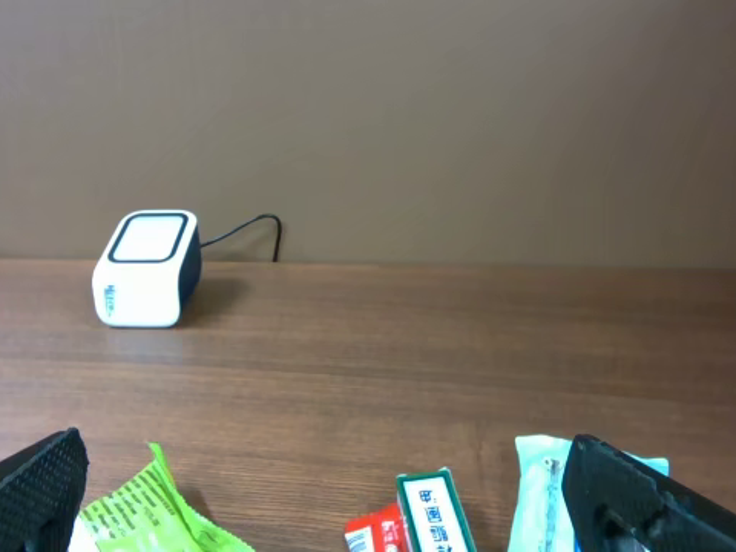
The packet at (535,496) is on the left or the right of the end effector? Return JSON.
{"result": "right"}
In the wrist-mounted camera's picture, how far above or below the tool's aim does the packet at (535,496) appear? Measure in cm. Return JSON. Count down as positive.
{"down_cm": 16}
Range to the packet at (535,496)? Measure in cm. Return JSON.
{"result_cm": 28}
